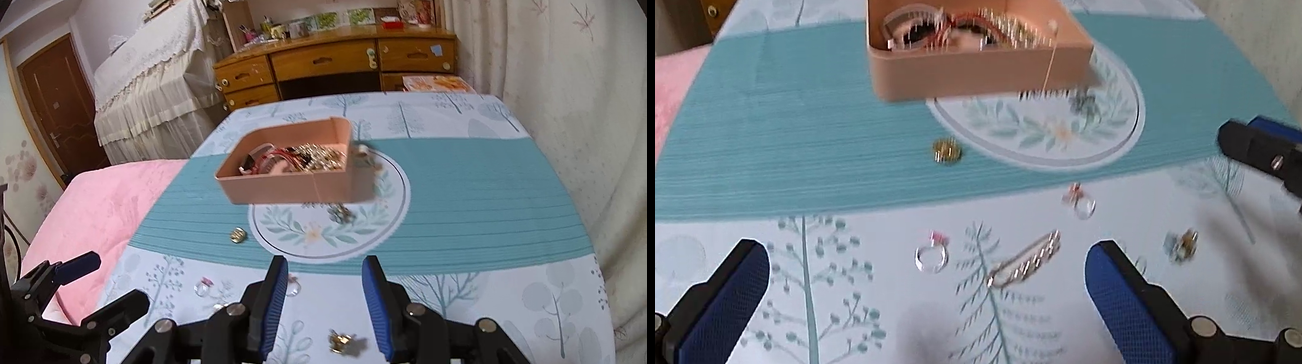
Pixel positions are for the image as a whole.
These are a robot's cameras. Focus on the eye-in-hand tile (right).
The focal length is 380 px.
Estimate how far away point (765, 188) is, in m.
0.241
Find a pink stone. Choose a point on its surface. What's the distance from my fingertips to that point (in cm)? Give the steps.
Where the fingertips would meet: at (921, 236), depth ≈ 13.1 cm
Pink stone: at (932, 256), depth ≈ 21.1 cm
Forward = object depth - fingertip depth = 21.1 - 13.1 = 8.0 cm
Right of the fingertips ≈ 0.6 cm
Down from the fingertips ≈ 3.4 cm
Total distance = √(forward² + right² + down²) = √(8.0² + 0.6² + 3.4²) = 8.7 cm
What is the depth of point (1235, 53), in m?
0.370
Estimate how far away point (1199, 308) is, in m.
0.174
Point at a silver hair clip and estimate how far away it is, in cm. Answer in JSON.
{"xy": [1027, 262], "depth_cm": 20.7}
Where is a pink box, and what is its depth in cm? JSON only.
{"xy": [981, 71], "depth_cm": 28.2}
